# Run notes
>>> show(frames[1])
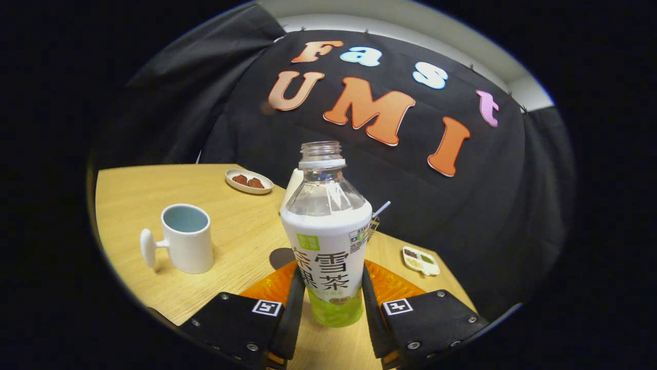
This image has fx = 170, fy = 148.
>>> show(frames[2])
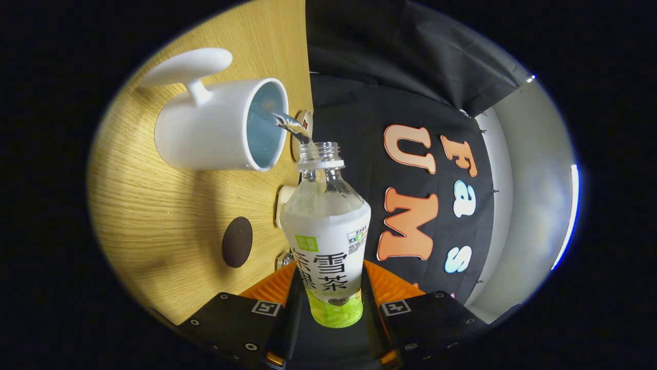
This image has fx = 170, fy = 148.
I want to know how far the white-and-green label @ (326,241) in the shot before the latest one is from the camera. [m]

About 0.084 m

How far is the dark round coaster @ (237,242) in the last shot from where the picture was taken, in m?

About 0.234 m

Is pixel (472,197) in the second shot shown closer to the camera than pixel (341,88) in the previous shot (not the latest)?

No

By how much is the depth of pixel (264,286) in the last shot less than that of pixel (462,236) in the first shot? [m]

0.504 m

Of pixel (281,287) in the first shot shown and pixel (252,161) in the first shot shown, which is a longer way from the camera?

Pixel (252,161) in the first shot shown

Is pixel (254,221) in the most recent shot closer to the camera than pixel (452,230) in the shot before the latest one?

Yes

